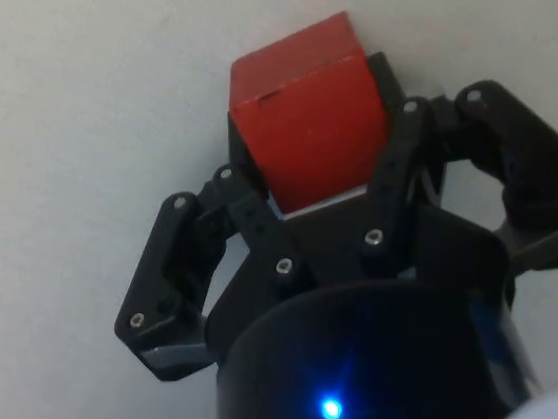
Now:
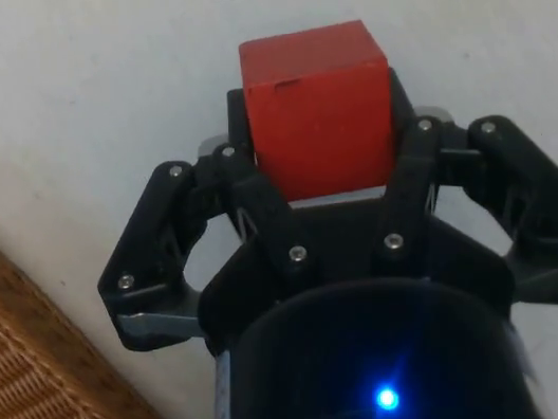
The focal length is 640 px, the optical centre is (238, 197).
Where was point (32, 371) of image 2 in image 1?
out of view
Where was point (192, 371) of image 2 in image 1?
out of view
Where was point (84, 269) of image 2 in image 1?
out of view
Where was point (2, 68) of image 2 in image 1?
out of view
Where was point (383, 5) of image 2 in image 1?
[75, 209]
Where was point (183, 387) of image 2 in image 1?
out of view
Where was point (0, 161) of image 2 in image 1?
out of view
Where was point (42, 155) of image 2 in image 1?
out of view
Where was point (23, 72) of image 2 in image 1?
out of view
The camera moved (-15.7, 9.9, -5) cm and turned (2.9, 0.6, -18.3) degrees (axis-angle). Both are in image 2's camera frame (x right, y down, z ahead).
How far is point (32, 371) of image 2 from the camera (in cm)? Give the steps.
Match in image 1: out of view, so can't triangulate
Estimated depth: about 47.5 cm
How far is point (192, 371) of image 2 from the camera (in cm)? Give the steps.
Match in image 1: out of view, so can't triangulate
Estimated depth: about 47.7 cm
